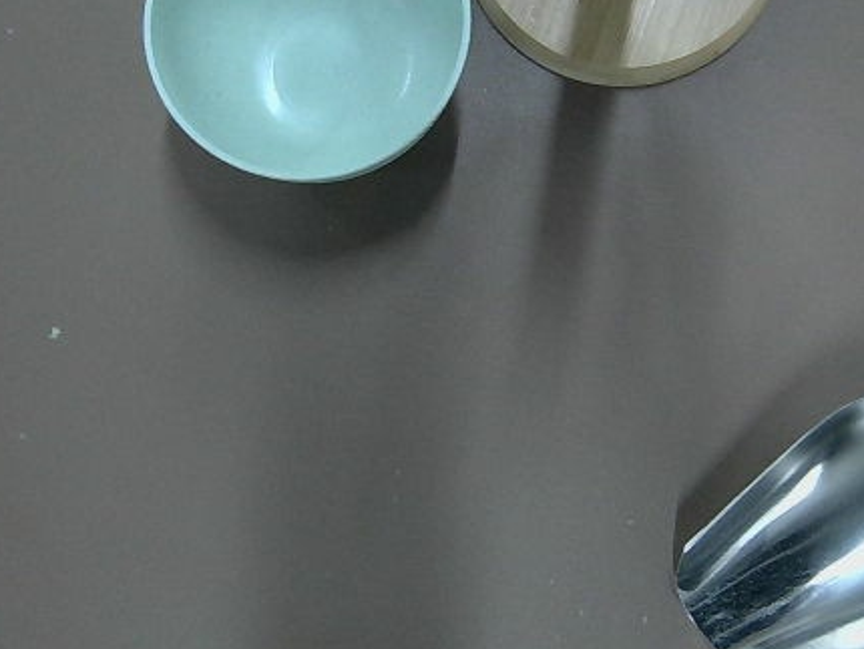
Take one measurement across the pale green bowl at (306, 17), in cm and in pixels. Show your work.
Physical size: about 13.3 cm
Opposite edges: (145, 24), (469, 24)
Size in pixels = 469 - 145 = 324 px
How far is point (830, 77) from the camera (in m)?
0.432
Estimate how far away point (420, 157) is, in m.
0.431
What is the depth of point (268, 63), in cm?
42.5
